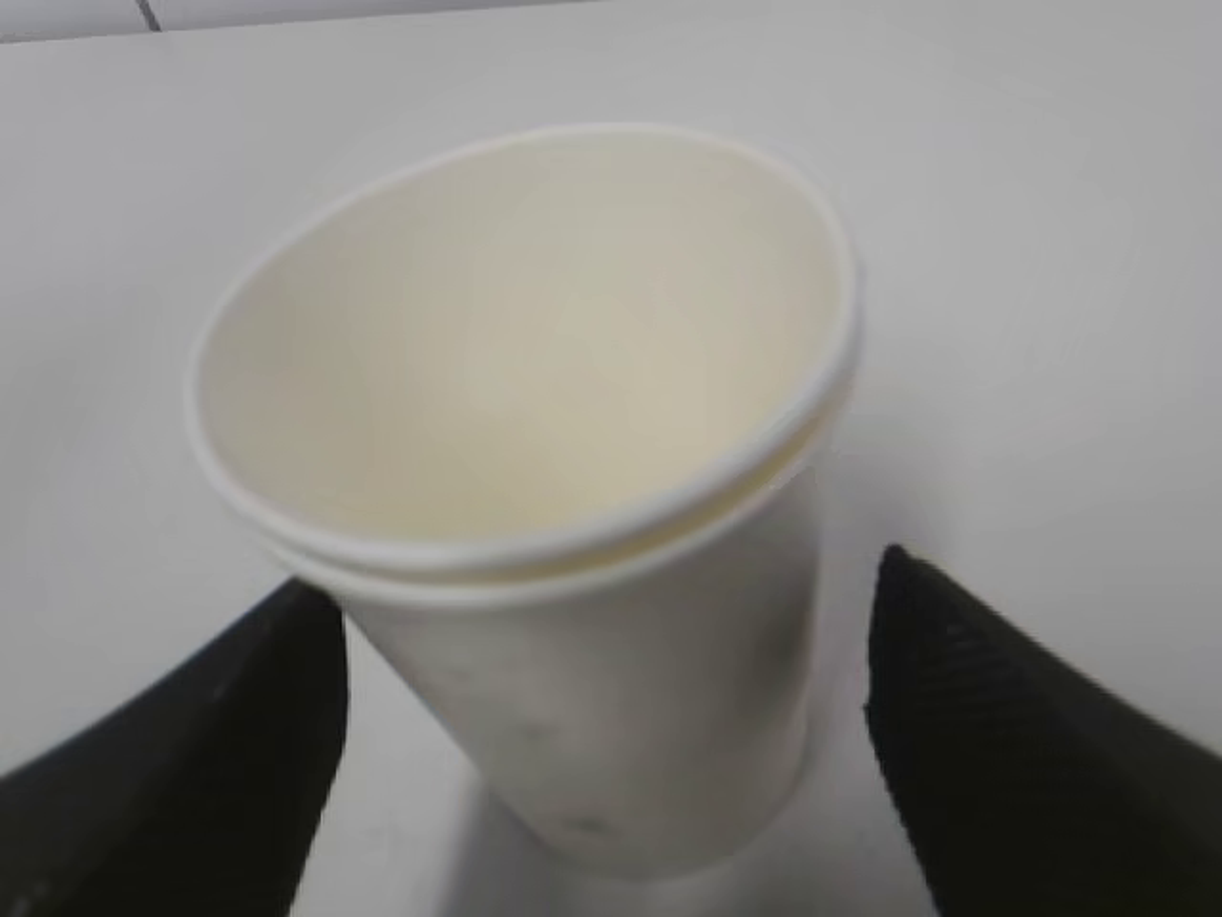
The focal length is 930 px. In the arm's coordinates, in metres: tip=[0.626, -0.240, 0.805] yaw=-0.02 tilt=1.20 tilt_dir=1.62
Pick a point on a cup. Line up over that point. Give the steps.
Cup: at (575, 480)
Spot straight below the gripper: (647, 765)
Gap right in the picture ≈ -0.005 m
Gap up in the picture ≈ 0.026 m
Picture right, in the arm's axes = (cos(yaw), sin(yaw)) = (cos(-0.02), sin(-0.02)) = (1.000, -0.020)
Picture up, in the arm's axes = (-sin(yaw), cos(yaw)) = (0.020, 1.000)
Move = gap right × picture right + gap up × picture up = -0.005 × (1.000, -0.020) + 0.026 × (0.020, 1.000) = (-0.004, 0.026) m
Target = tip + move = (0.626, -0.240) + (-0.004, 0.026) = (0.622, -0.214) m
Length of the move = √((-0.004)² + 0.026²) = 0.026 m
Lined up before moving (within 0.02 m)? 0.026 ≥ 0.02, so no
